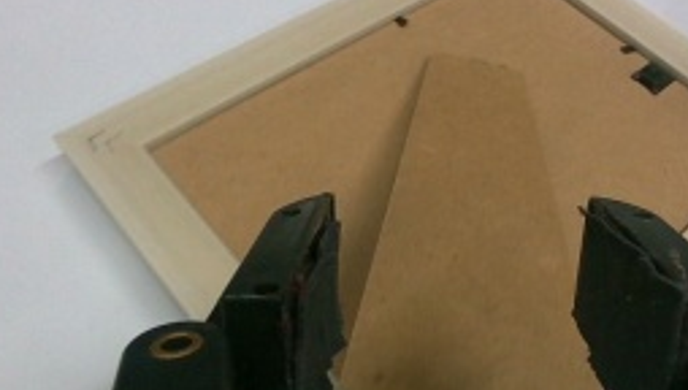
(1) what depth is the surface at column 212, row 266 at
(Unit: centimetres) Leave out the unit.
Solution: 19.6
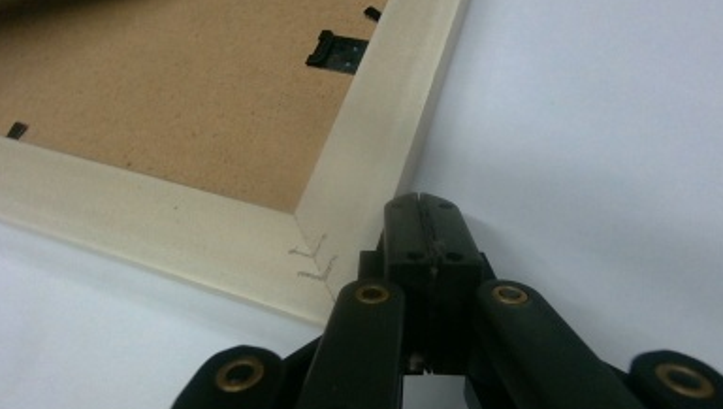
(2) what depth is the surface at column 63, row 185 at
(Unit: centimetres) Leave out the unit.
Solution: 14.3
